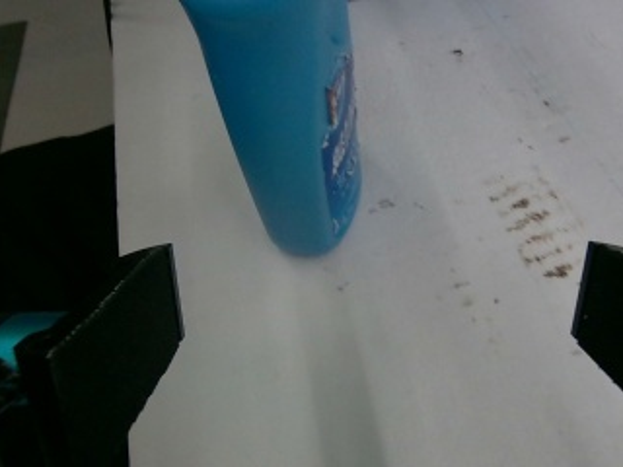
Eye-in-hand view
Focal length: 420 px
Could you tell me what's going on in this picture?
A blue plastic bottle with a worn label stands on a scuffed white surface, with its top out of view. Dark gripper fingers show at the left and right edges, and there are brownish marks on the surface to the right.
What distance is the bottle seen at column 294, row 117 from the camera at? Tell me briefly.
Maybe 159 mm.
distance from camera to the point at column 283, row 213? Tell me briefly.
204 mm or so.
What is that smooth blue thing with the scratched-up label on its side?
It's a plastic bottle.
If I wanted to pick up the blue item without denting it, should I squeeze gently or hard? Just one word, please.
Gently
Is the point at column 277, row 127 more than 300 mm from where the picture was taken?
No.
